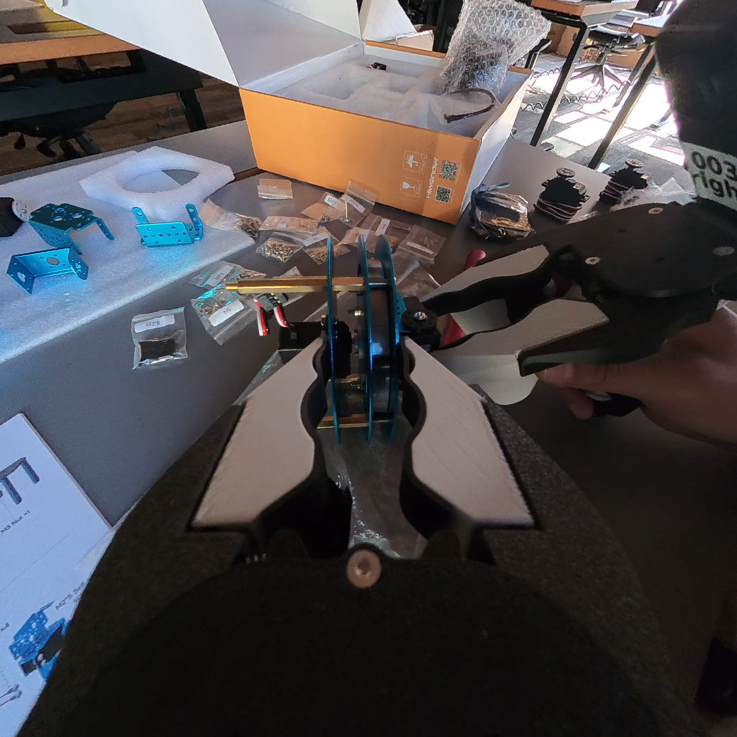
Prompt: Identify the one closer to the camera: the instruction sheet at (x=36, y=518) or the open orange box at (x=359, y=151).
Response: instruction sheet

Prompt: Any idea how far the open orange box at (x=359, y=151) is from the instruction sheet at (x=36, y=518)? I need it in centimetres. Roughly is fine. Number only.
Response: 42

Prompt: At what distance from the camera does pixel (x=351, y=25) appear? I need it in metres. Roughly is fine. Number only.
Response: 0.52

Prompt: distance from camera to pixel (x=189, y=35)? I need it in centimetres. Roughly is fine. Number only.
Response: 34

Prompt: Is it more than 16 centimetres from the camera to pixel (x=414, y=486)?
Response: no

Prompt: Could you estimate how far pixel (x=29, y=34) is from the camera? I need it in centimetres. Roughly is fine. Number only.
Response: 71

